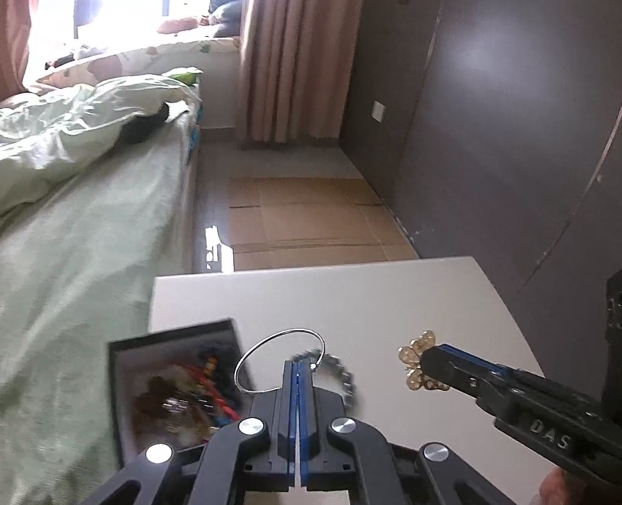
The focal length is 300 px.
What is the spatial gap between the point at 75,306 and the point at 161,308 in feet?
0.357

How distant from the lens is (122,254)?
324mm

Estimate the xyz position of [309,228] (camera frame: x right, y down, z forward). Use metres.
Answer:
(-0.006, -0.092, 1.139)

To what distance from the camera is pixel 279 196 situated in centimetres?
127.6

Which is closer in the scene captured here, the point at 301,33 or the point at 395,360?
the point at 395,360

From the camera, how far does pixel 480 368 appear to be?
0.134 meters

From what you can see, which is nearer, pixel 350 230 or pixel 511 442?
pixel 511 442

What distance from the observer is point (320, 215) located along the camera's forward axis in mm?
1207

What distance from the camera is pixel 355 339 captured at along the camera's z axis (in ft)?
0.948

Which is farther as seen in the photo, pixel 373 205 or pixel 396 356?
pixel 373 205

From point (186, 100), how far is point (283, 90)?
82.2 centimetres

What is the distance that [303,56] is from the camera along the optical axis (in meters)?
1.282

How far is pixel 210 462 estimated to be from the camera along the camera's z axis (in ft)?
0.181

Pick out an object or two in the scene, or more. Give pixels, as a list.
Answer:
- silver ring (281, 360)

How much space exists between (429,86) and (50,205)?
117.2 cm

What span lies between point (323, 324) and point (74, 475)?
0.936ft

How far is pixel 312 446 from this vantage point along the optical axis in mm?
68

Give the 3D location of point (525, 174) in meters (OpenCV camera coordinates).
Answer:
(0.551, -0.220, 0.609)
